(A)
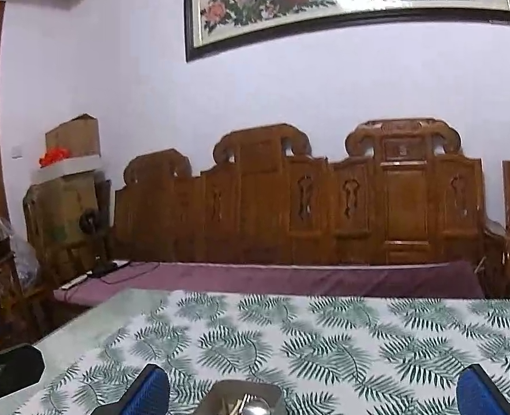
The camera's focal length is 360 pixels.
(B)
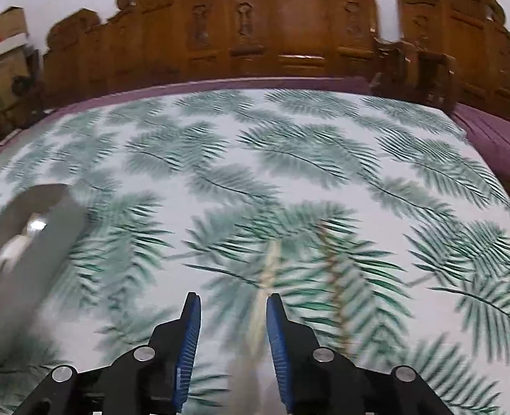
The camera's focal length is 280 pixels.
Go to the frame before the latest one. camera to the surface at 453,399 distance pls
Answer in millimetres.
449 millimetres from the camera.
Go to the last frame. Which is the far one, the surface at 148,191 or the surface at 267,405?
The surface at 148,191, it's more distant.
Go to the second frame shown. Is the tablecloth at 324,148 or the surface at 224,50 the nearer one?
Pretty sure it's the tablecloth at 324,148.
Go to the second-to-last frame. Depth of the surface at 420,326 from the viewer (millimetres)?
That's 707 millimetres.
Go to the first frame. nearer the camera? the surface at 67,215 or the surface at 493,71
the surface at 493,71
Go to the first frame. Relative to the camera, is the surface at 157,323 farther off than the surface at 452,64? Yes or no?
No
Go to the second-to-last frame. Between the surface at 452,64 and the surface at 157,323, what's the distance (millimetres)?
About 1573 millimetres.
